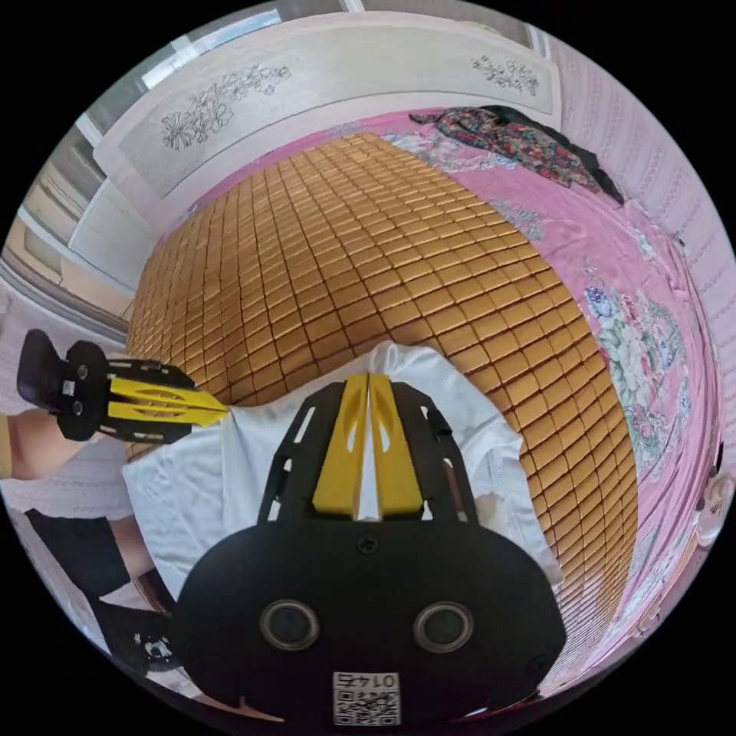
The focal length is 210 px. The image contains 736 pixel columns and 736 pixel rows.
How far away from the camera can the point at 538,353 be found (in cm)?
21.9

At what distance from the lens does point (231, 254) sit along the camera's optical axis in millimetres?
360

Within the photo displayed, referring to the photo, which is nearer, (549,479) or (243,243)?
(549,479)

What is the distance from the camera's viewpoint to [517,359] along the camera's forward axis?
8.76 inches

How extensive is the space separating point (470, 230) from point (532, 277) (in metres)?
0.123

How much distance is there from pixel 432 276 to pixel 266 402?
10.88 inches

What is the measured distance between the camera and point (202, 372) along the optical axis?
0.969ft

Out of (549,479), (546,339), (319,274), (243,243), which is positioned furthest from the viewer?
(243,243)

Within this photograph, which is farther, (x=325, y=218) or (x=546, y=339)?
(x=325, y=218)

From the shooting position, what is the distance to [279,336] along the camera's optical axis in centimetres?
28.2

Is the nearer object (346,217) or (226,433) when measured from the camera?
(226,433)

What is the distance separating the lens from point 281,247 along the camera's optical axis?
33.0cm

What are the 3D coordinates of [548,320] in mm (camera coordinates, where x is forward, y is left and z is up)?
(225, -243, 76)

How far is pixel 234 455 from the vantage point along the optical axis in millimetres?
245

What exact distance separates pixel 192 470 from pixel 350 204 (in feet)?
1.766

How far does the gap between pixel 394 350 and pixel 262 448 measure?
19.8 centimetres

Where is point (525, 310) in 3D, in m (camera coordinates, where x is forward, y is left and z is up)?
(0.233, -0.208, 0.088)

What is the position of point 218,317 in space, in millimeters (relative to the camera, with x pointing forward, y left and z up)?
(317, 265, 103)

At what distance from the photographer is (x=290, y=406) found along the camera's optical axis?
24.2 centimetres

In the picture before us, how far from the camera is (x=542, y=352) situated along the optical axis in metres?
0.218

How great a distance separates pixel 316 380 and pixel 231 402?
0.140m

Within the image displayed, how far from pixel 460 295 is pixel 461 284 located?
0.019 m

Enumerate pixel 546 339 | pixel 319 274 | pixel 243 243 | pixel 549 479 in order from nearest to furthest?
pixel 549 479 < pixel 546 339 < pixel 319 274 < pixel 243 243
